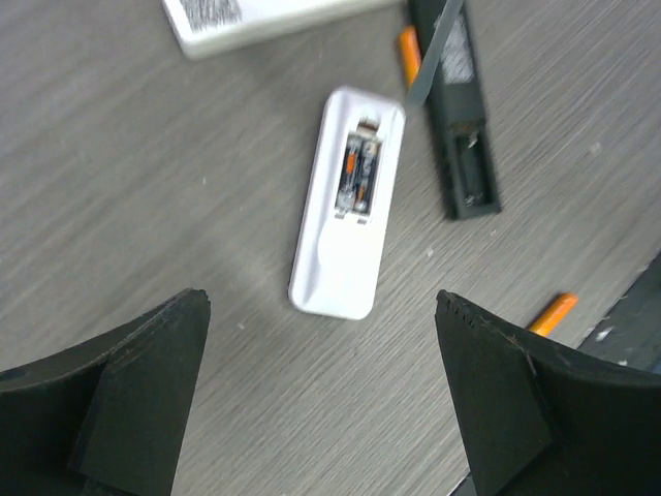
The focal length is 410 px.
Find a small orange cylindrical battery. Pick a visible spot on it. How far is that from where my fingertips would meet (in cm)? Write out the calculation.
Where the fingertips would meet: pixel (322, 300), depth ≈ 14.9 cm
Small orange cylindrical battery: pixel (411, 61), depth ≈ 25.5 cm
Ahead = object depth - fingertip depth = 25.5 - 14.9 = 10.6 cm
Right of the fingertips ≈ 5.4 cm
Down from the fingertips ≈ -13.8 cm
Total distance = √(ahead² + right² + down²) = √(10.6² + 5.4² + (-13.8)²) = 18.2 cm
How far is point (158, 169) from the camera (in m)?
0.22
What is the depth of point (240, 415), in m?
0.23
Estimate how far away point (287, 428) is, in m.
0.24
